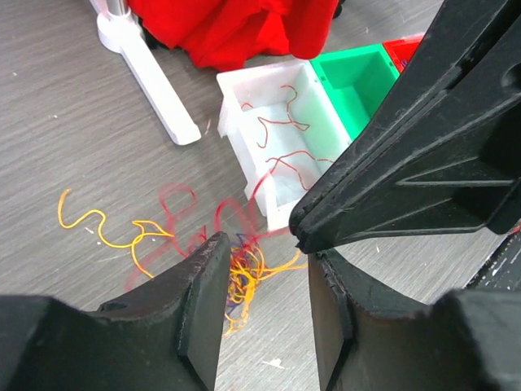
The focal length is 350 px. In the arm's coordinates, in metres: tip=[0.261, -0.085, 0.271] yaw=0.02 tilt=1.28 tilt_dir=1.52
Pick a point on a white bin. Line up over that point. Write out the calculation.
White bin: at (256, 90)
Going straight down, the gripper lands at: (266, 239)
Error right in the picture ≈ 0.032 m (measured parallel to the ground, though from here the point appears left of the landing spot)
Error up in the picture ≈ 0.251 m
Picture right, in the arm's axes = (cos(yaw), sin(yaw)) = (cos(0.02), sin(0.02)) = (1.000, 0.020)
Picture up, in the arm's axes = (-sin(yaw), cos(yaw)) = (-0.020, 1.000)
Move = error right · picture right + error up · picture up = 0.032 · (1.000, 0.020) + 0.251 · (-0.020, 1.000) = (0.027, 0.252) m
New position = tip + move = (0.261, -0.085) + (0.027, 0.252) = (0.288, 0.167) m
Distance to move = √(0.027² + 0.252²) = 0.253 m
Lined up already (within 0.02 m)? 0.253 ≥ 0.02, so no
